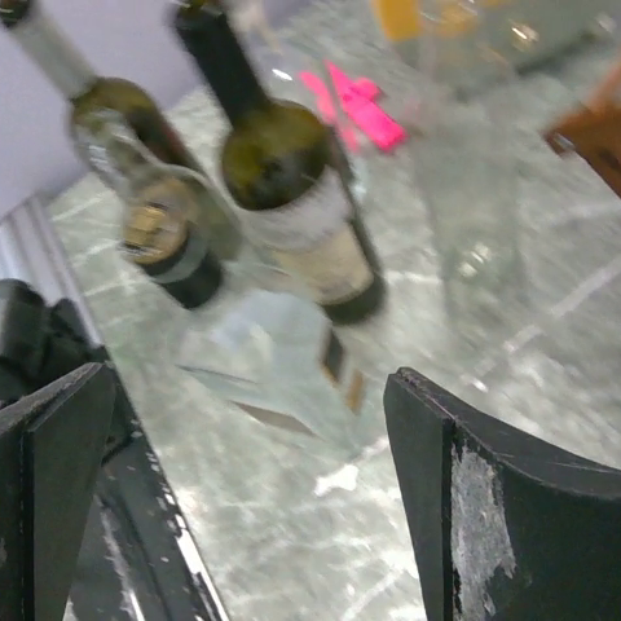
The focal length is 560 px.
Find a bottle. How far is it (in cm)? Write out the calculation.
Position in the image: (281, 175)
Edges: (222, 179), (330, 139)
Span in pixels = sqrt((330 - 222)^2 + (179 - 139)^2) = 115 px
True span: about 7.0 cm
Depth = focal length * true span / span in pixels = 560 * 7.0 / 115 = 34.1 cm
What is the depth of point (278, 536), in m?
0.431
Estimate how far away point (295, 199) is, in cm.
33.8
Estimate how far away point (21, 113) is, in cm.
65.7
